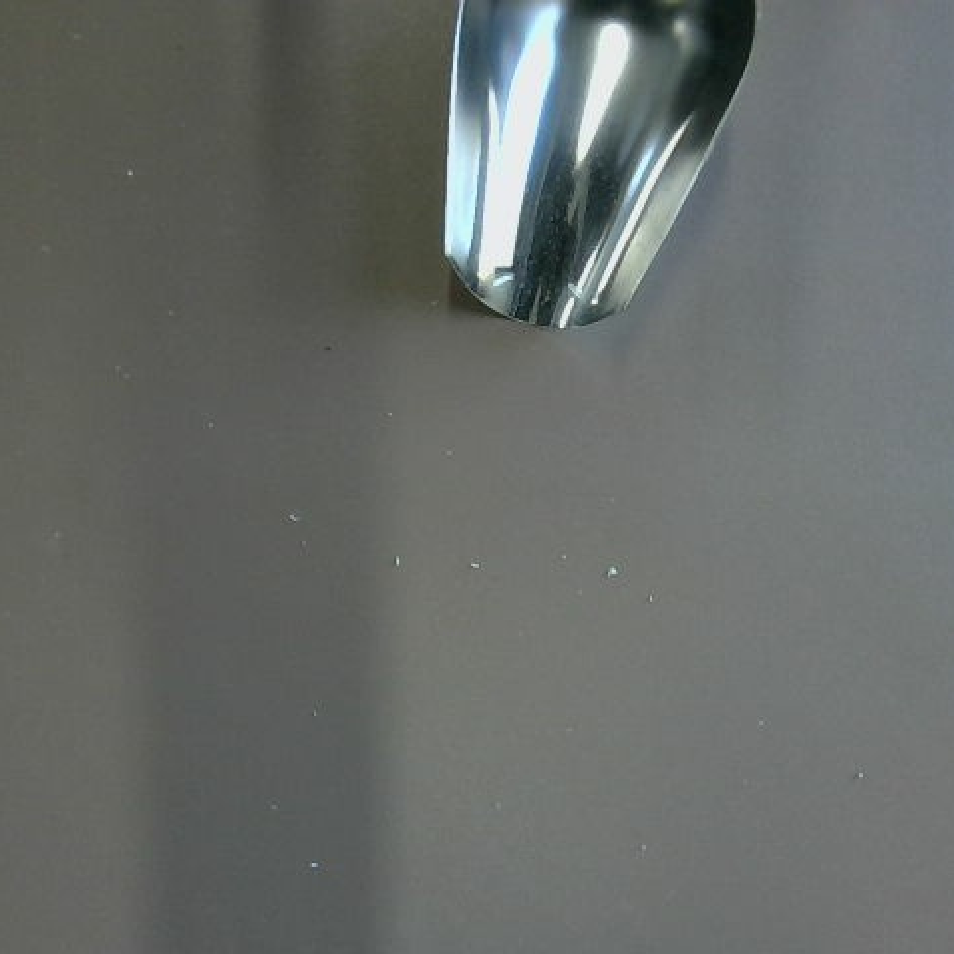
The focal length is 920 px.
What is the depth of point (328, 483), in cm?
34.4
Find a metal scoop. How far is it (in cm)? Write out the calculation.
Pixel: (589, 104)
Edge pixels: (448, 157), (700, 165)
Span in the image = sqrt((700 - 448)**2 + (165 - 157)**2) = 252 px
True span ~ 8.6 cm
Distance from the camera = focal length * true span / span in the image = 920 * 8.6 / 252 = 31.4 cm
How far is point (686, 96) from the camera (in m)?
0.311
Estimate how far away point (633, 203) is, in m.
0.318
